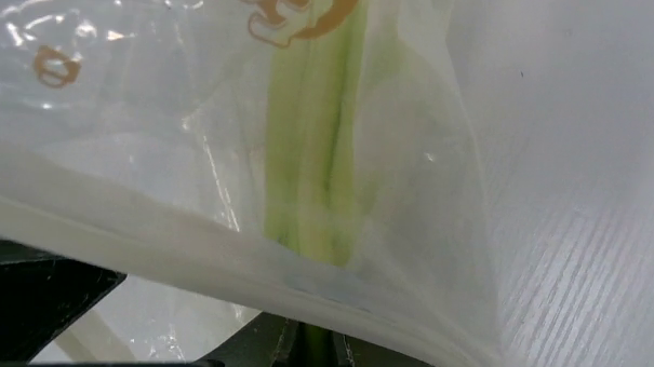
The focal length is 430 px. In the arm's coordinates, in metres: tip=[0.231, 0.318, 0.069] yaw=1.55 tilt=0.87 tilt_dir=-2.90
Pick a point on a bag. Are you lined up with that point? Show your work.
Bag: at (344, 200)
Spot straight below the gripper: (351, 265)
Offset right in the picture ≈ -0.003 m
Offset up in the picture ≈ 0.030 m
Picture right, in the arm's axes = (cos(yaw), sin(yaw)) = (cos(1.55), sin(1.55)) = (0.021, 1.000)
Picture up, in the arm's axes = (-sin(yaw), cos(yaw)) = (-1.000, 0.021)
Move = offset right × picture right + offset up × picture up = -0.003 × (0.021, 1.000) + 0.030 × (-1.000, 0.021) = (-0.030, -0.002) m
Goal = tip + move = (0.231, 0.318) + (-0.030, -0.002) = (0.201, 0.316) m
Distance to move = √((-0.030)² + (-0.002)²) = 0.030 m
Lined up (within 0.02 m)? 0.030 ≥ 0.02, so no
